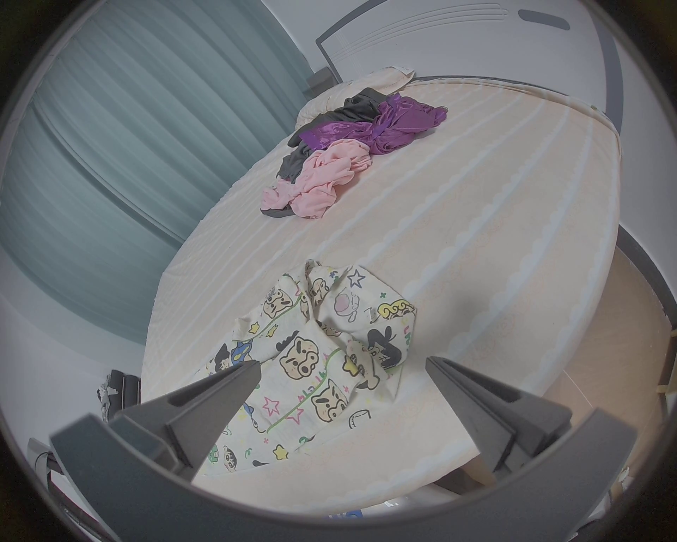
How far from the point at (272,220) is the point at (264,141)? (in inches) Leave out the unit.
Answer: 46.6
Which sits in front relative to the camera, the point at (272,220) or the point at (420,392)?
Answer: point at (420,392)
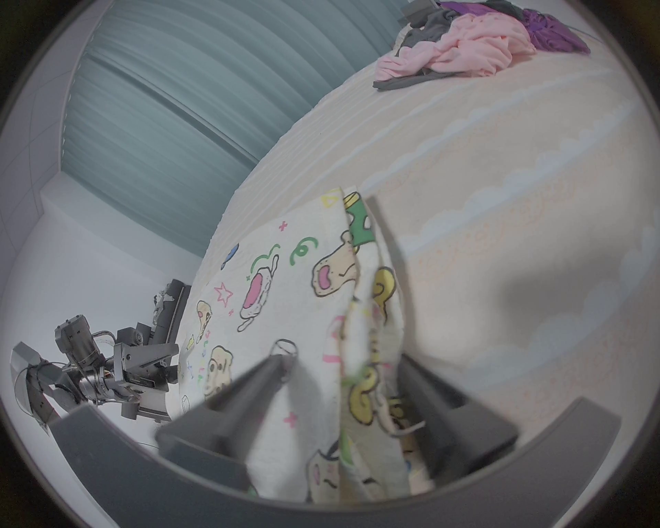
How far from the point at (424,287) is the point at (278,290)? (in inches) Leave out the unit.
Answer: 3.4
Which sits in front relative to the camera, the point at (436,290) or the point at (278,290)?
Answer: point at (436,290)
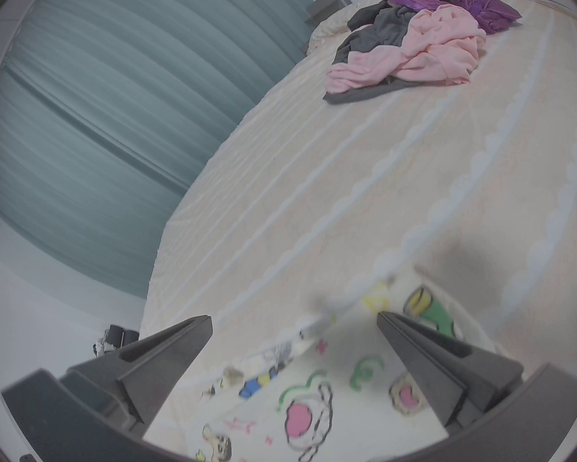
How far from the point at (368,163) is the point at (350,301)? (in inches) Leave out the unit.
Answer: 5.7
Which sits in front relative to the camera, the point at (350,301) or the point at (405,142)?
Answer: point at (350,301)
